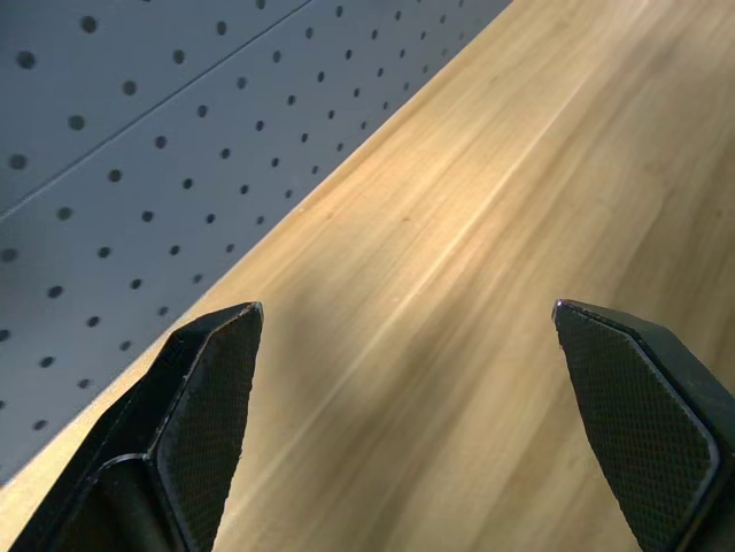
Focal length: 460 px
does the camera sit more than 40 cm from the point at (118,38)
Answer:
no
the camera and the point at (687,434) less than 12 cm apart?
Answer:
yes
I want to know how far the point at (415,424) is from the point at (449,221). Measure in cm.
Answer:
11.9
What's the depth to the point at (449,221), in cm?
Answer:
26.3
